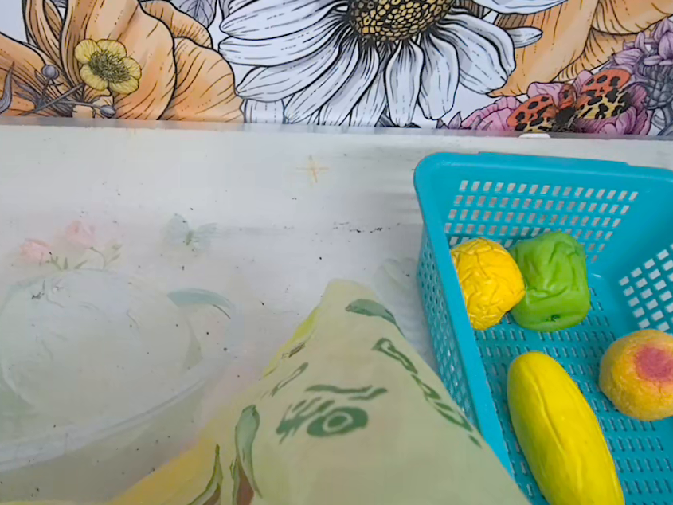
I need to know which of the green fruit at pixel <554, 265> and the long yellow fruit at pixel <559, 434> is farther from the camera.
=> The green fruit
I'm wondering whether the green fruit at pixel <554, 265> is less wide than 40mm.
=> No
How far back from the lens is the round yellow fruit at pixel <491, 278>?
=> 41.9cm
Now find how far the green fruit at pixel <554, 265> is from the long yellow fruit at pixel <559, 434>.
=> 13.0cm
